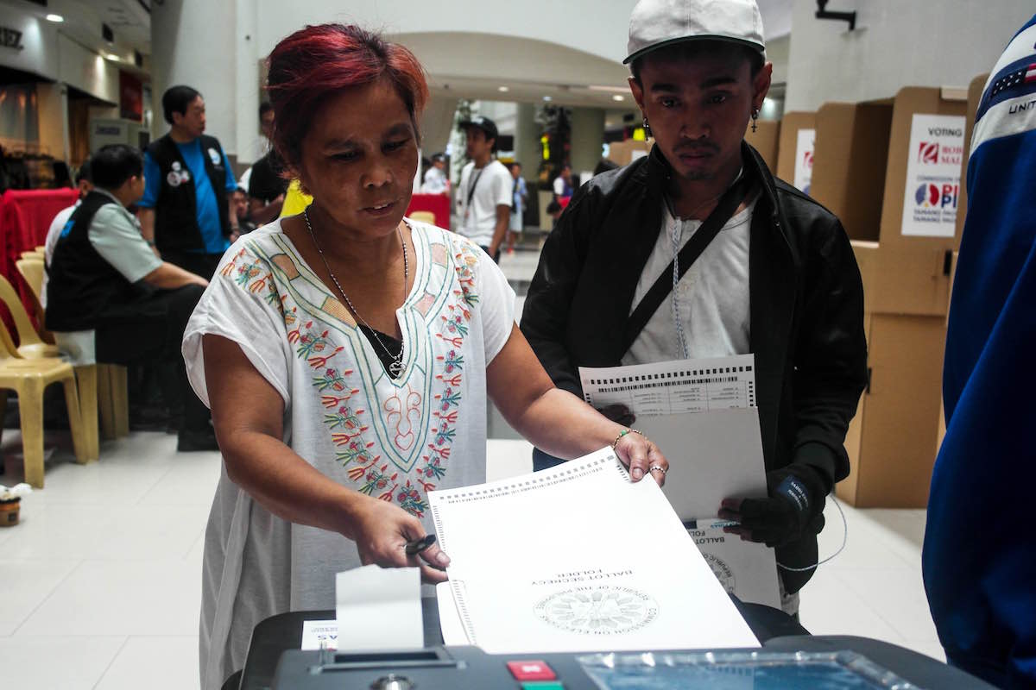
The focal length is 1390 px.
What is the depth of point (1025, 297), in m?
1.300
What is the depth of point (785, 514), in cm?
183.8
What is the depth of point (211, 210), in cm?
551.0
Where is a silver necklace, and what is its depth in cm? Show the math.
Pixel: (333, 279)
Edge pixels: (306, 207), (402, 370)
Apparent size = √((402 − 306)² + (370 − 207)²) = 189 px
Physical size ≈ 24.6 cm
Distance = focal length × physical size ÷ apparent size = 1390 × 24.6 ÷ 189 = 180.9 cm
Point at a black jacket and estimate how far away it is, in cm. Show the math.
Pixel: (779, 309)
Edge pixels: (559, 222), (863, 385)
Apparent size = √((863 − 559)² + (385 − 222)²) = 345 px
Physical size ≈ 50.7 cm
Distance = focal length × physical size ÷ apparent size = 1390 × 50.7 ÷ 345 = 204.3 cm
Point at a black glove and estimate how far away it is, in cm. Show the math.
Pixel: (780, 508)
Edge pixels: (724, 530), (825, 487)
Apparent size = √((825 − 724)² + (530 − 487)²) = 110 px
Physical size ≈ 14.8 cm
Distance = focal length × physical size ÷ apparent size = 1390 × 14.8 ÷ 110 = 187.0 cm
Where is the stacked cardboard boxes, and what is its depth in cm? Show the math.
Pixel: (895, 273)
Edge pixels: (895, 97), (898, 506)
Apparent size = √((898 − 895)² + (506 − 97)²) = 409 px
Physical size ≈ 130.9 cm
Distance = focal length × physical size ÷ apparent size = 1390 × 130.9 ÷ 409 = 444.9 cm
